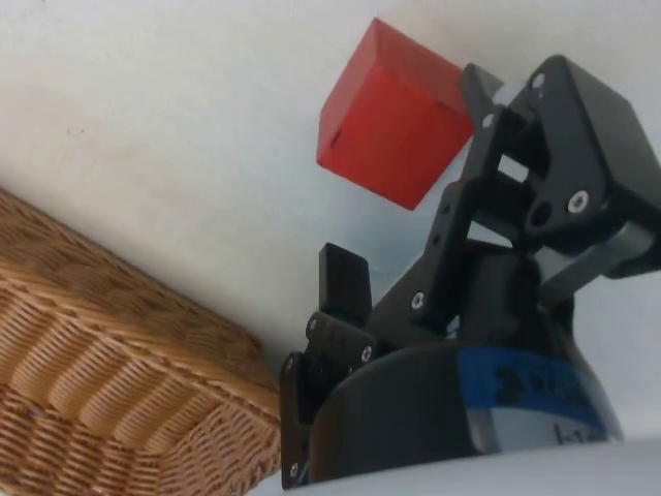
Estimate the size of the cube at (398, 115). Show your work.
True size ≈ 6.7 cm
Edges: (359, 184), (435, 54)
Size in pixels = √((435 − 359)² + (184 − 54)²) = 151 px
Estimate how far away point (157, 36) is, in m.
0.28
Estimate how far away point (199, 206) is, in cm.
33.4
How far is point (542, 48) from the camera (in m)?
0.28
